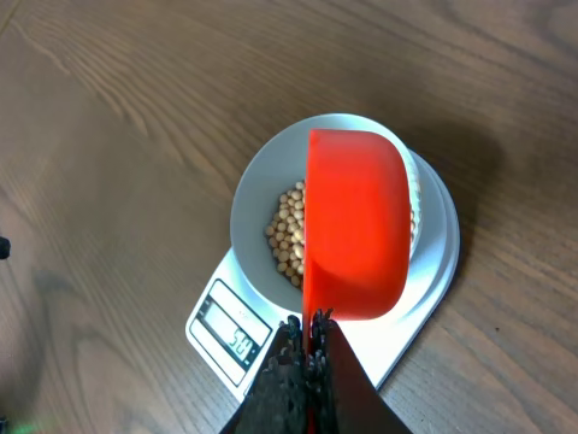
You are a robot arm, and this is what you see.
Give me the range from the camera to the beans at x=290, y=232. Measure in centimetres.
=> 26.4 centimetres
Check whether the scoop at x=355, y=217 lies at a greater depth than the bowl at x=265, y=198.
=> no
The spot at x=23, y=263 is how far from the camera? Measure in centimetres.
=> 49.7 centimetres
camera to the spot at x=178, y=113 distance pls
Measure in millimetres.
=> 429 millimetres
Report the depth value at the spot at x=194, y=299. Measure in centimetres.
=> 35.6 centimetres
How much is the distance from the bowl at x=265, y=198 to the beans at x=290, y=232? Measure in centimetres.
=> 2.9 centimetres
